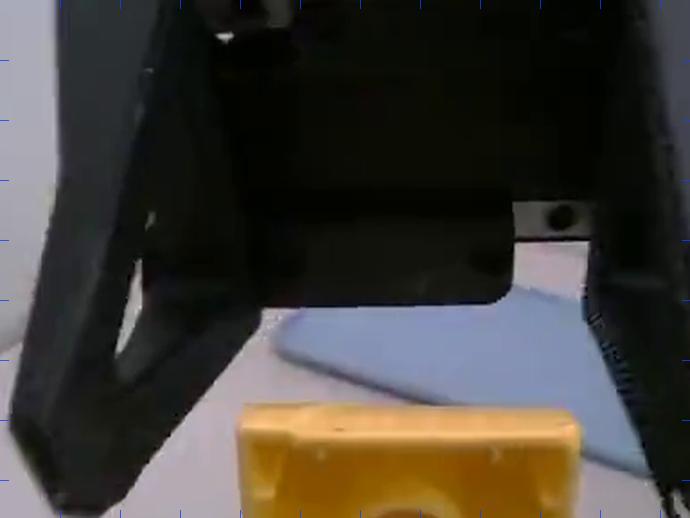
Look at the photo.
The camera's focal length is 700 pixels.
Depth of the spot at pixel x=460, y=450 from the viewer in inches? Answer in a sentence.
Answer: That's 2.6 inches.
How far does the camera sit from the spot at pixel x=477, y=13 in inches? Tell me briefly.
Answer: 4.5 inches, roughly.
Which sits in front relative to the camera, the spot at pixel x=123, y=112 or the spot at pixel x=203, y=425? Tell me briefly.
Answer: The spot at pixel x=123, y=112, by the look of it.
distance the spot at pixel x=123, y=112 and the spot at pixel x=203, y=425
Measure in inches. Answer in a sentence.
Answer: I'd say 18.5 inches.
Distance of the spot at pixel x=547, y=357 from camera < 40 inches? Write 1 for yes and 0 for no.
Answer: 1
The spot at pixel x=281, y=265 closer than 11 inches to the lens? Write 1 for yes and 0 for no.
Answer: 1
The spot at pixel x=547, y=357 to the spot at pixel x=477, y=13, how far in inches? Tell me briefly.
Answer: About 23.9 inches, straight-line.
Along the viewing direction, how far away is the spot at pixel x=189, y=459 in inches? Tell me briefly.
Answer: 19.5 inches, roughly.
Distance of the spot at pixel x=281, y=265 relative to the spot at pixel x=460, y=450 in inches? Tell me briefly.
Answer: About 3.2 inches, straight-line.
